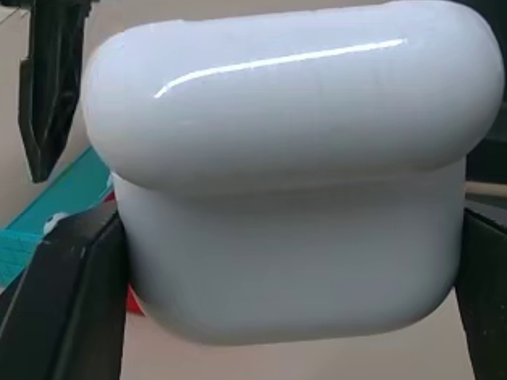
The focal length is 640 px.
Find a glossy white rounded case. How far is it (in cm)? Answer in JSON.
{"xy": [283, 151], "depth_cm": 7.3}
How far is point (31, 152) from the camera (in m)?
0.276
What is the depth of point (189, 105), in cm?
7.2
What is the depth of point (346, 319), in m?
0.091
